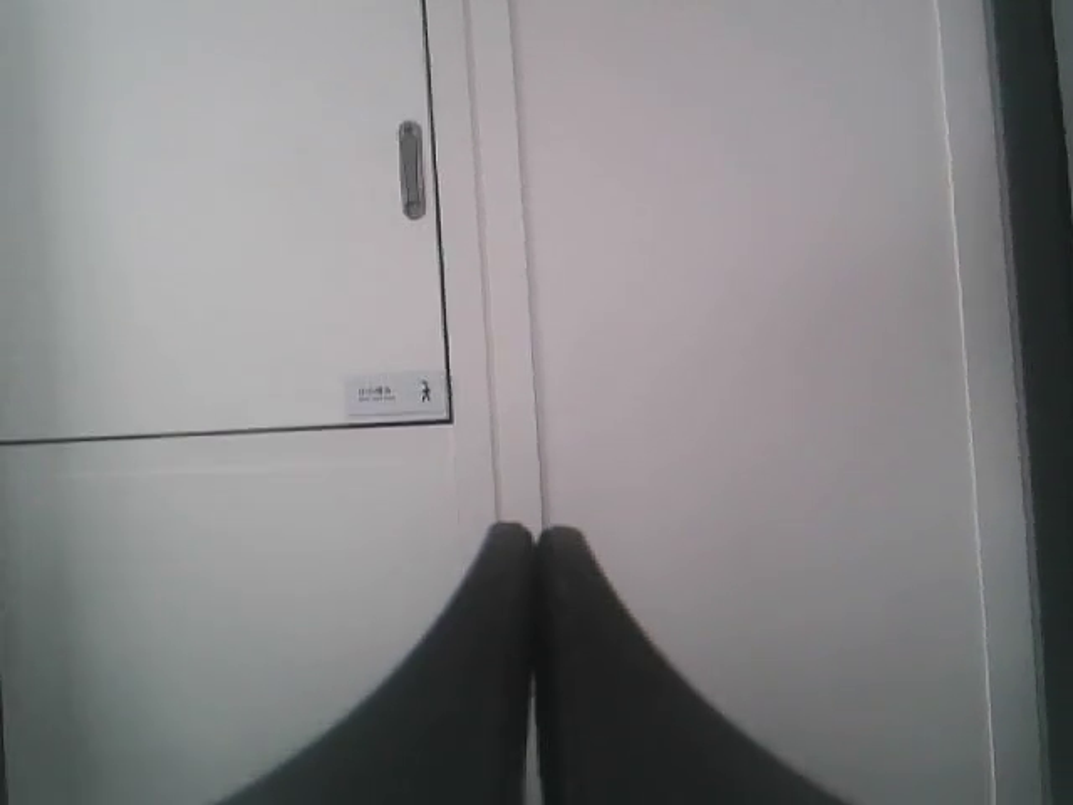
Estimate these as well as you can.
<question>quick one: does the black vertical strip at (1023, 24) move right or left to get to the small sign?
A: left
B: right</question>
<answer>A: left</answer>
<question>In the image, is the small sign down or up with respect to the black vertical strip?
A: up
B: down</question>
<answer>B: down</answer>
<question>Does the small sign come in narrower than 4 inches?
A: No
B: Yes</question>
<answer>B: Yes</answer>
